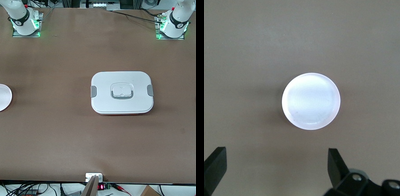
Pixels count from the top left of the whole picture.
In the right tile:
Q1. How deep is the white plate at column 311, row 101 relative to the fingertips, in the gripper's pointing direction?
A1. 40.3 centimeters

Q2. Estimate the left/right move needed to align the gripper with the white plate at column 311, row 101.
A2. right 8.4 centimeters

